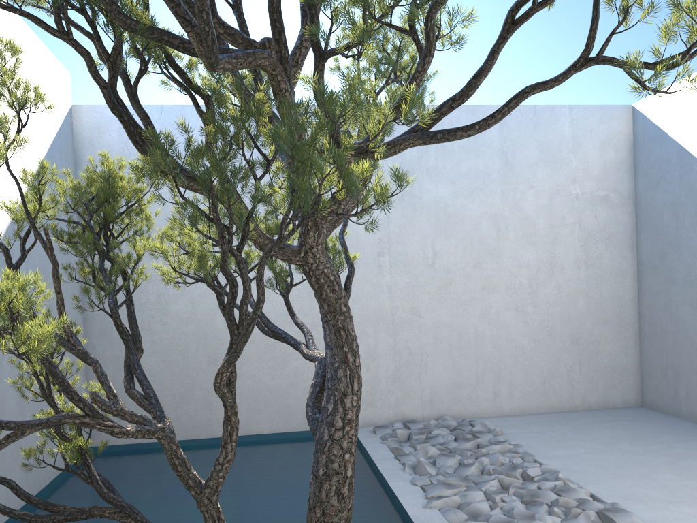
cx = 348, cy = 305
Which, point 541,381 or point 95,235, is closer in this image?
point 95,235

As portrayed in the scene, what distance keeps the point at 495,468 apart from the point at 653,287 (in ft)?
8.62

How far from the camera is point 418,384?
5251 millimetres

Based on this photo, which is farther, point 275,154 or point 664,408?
point 664,408

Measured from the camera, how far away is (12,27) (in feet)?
12.1

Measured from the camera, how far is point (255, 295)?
504 cm

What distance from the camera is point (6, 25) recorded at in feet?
11.8

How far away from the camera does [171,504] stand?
359 centimetres

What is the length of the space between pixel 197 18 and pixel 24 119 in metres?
3.10

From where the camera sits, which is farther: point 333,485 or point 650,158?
point 650,158

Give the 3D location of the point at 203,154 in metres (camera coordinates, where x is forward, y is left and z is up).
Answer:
(1.45, 0.35, 0.36)

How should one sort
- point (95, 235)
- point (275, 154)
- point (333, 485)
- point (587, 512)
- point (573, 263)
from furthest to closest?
1. point (573, 263)
2. point (587, 512)
3. point (95, 235)
4. point (333, 485)
5. point (275, 154)

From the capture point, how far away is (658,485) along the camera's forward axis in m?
3.41

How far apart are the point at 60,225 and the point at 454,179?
319 centimetres

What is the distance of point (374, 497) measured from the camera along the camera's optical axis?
3.55 meters

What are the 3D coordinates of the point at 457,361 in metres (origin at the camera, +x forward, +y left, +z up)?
(5.30, -0.96, -0.50)

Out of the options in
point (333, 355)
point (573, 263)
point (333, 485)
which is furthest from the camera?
point (573, 263)

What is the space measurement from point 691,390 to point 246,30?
4.51 metres

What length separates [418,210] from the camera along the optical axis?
522 centimetres

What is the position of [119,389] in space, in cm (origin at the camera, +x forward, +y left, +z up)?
(490, 187, -69)

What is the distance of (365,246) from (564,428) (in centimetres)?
220

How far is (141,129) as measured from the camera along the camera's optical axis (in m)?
1.73

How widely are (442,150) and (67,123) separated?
10.0ft
